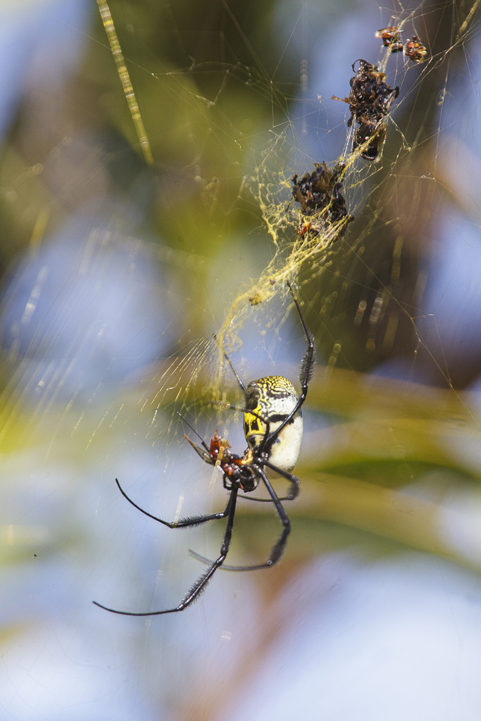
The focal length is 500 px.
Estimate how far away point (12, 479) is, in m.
0.114
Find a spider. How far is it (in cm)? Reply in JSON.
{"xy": [251, 466], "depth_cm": 10.3}
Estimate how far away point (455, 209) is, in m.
0.122
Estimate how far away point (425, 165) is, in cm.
12.0
